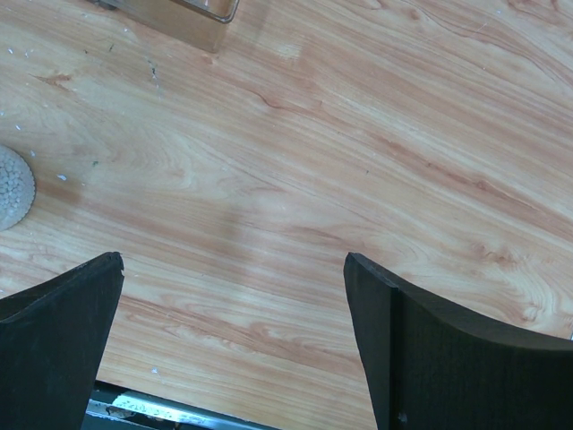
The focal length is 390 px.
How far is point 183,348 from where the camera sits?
297 mm

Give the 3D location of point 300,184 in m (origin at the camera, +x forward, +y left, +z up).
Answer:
(0.317, -0.010, 0.025)

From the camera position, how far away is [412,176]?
0.344 metres

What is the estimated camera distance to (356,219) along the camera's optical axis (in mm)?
332

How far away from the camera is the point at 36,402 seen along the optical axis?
0.085 m

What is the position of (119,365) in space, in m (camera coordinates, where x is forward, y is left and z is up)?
(0.284, 0.129, -0.116)

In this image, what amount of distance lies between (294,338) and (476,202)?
0.665 ft

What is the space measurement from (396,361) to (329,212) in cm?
22.6

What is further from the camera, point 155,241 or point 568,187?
point 568,187

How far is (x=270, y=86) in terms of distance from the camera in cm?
30.7

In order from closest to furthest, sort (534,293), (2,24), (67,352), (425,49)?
(67,352) < (2,24) < (425,49) < (534,293)

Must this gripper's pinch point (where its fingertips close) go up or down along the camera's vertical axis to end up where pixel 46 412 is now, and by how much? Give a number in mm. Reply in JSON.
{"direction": "down", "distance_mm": 30}

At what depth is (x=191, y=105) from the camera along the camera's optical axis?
29.0cm

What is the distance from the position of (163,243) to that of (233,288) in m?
0.066

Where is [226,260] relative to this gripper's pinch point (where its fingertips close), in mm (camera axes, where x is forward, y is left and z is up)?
(155, 26, -17)

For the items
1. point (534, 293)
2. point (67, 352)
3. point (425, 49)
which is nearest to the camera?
point (67, 352)

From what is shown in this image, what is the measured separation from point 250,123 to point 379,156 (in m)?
0.113

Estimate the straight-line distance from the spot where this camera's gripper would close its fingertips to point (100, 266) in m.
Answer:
0.048

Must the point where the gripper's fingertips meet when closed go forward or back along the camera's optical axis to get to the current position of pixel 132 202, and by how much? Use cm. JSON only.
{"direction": "forward", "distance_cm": 13.4}

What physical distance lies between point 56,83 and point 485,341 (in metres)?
0.304

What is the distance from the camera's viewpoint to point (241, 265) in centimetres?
30.7

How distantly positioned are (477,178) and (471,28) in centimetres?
13.2

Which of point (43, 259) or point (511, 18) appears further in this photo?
point (511, 18)

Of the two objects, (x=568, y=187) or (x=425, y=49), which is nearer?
(x=425, y=49)

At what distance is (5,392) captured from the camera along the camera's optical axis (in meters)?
0.074

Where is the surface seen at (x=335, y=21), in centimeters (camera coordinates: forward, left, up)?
(31.9, -3.9, 15.8)

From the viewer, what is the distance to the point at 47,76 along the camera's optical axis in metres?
0.262
